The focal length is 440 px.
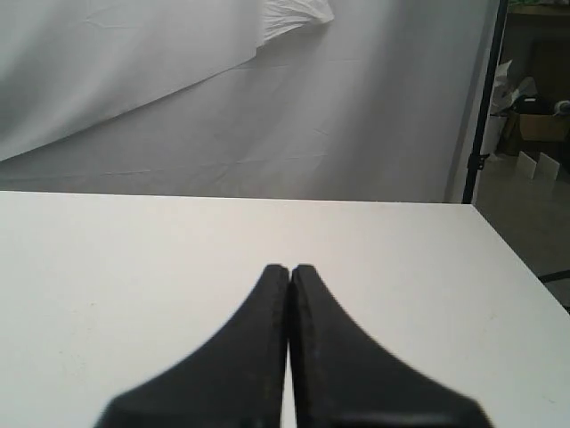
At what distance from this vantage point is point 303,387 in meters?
0.073

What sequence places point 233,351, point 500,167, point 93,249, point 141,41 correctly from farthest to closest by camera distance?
point 500,167 → point 141,41 → point 93,249 → point 233,351

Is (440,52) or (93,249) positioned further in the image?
(440,52)

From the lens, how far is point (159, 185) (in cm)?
109.3

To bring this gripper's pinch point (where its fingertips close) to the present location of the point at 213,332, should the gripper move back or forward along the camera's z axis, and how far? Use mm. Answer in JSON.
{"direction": "forward", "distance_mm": 303}

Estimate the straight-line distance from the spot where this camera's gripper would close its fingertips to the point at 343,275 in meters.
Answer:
0.404

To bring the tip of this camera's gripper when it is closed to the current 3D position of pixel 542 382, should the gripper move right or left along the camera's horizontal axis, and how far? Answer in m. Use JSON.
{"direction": "right", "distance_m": 0.220}

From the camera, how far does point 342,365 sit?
0.225ft

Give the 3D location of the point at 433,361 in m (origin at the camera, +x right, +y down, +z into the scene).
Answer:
(0.134, 0.149, 0.398)

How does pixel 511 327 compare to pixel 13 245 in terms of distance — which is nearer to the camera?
pixel 511 327

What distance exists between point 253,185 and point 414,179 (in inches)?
15.73

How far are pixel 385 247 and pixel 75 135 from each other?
82.0cm

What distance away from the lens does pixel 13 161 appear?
1.088 m

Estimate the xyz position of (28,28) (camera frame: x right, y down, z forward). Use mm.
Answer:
(-541, -353, 940)

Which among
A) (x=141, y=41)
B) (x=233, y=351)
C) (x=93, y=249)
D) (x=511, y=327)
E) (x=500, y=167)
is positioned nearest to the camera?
(x=233, y=351)

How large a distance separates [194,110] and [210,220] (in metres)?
0.451

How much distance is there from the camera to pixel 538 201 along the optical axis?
2372mm

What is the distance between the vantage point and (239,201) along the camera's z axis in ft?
2.269

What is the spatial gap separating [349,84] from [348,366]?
975 mm

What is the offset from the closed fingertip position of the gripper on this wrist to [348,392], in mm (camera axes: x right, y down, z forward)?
(7, -8, -61)

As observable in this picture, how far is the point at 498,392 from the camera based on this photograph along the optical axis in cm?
36.8

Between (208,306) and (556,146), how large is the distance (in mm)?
3015

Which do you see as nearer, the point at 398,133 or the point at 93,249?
the point at 93,249

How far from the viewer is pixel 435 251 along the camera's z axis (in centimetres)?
57.0

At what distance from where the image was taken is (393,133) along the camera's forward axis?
104.1 centimetres

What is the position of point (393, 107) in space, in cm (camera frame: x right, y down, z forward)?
(25.3, -20.4, 101.8)

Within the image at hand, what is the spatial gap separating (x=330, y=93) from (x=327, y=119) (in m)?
0.061
